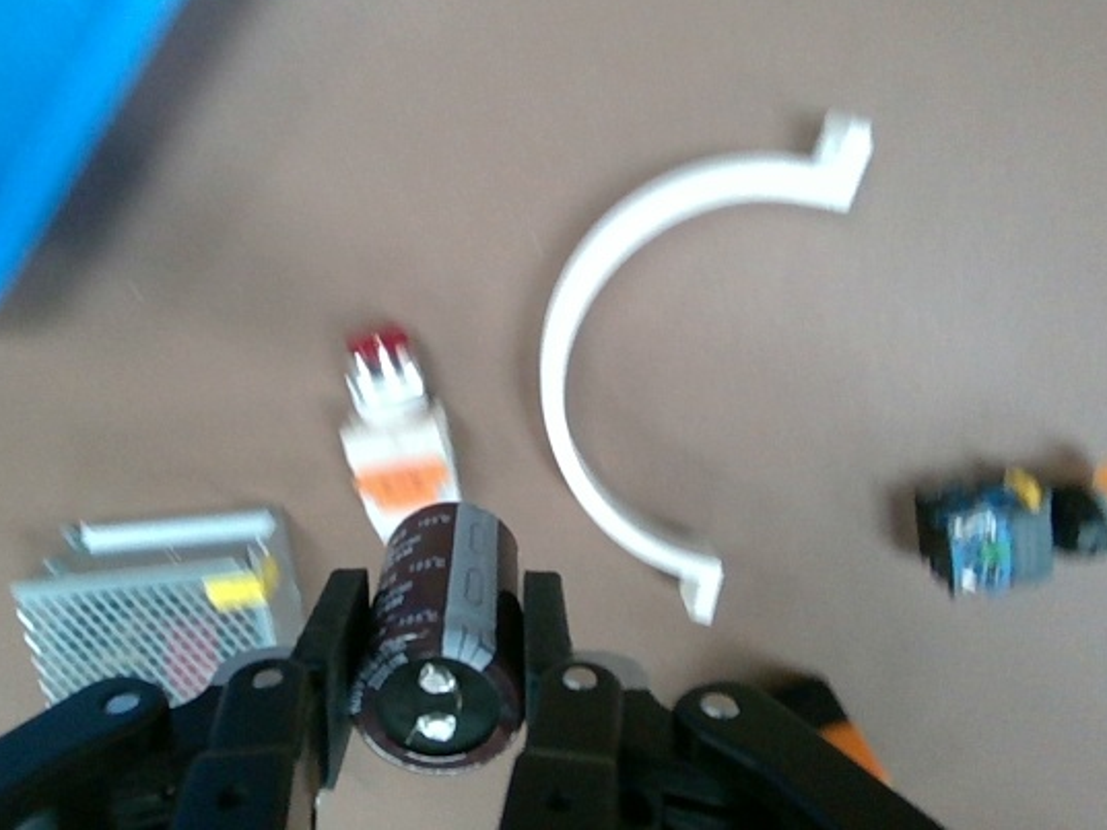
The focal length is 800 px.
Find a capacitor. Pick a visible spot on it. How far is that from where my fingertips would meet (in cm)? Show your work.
Where the fingertips would meet: pixel (443, 646), depth ≈ 16.4 cm
Capacitor: pixel (438, 686), depth ≈ 13.7 cm
Ahead = object depth - fingertip depth = 13.7 - 16.4 = -2.7 cm
Right of the fingertips ≈ 0.1 cm
Down from the fingertips ≈ -0.3 cm
Distance = √(ahead² + right² + down²) = √((-2.7)² + 0.1² + (-0.3)²) = 2.7 cm
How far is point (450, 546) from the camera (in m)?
0.161
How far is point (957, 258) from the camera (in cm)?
30.8
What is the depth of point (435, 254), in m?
0.312
